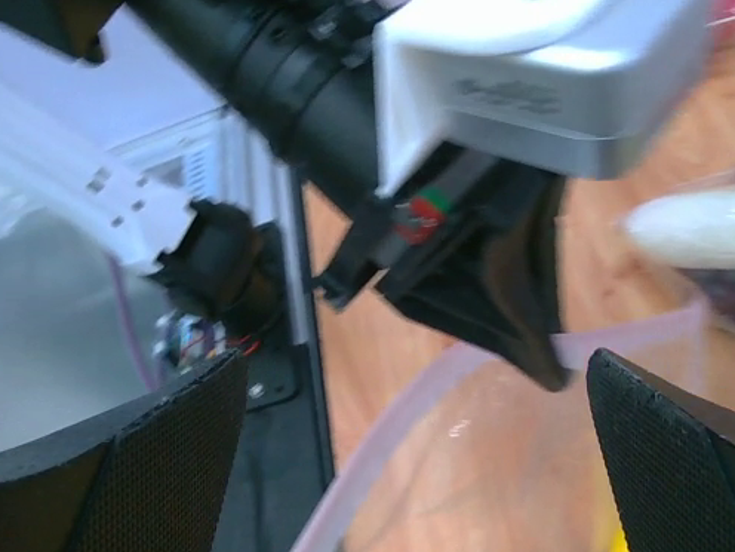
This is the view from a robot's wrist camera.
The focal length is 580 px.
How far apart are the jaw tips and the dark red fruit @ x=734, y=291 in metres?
roughly 0.348 m
